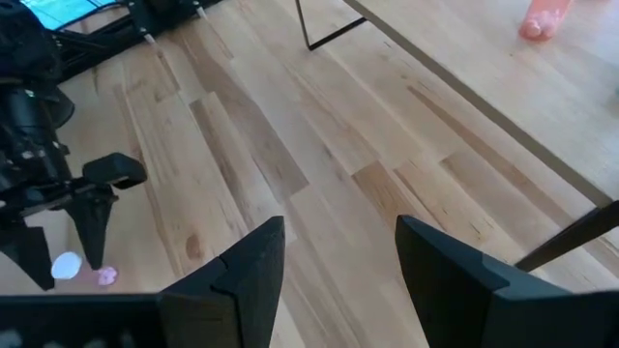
How far is the point at 405,123 away from the point at 439,130? (Unit: m) No need to be exact. Digits only. -> 0.04
How far is the point at 373,65 away from the point at 555,252? (Unit: m) No need to be exact. Digits only. -> 0.32
How far is the point at 517,318 away from the point at 588,140? (Unit: m) No need to be exact. Digits only. -> 0.19
which is nearer, the point at 405,123 or the point at 167,129 -> point at 405,123
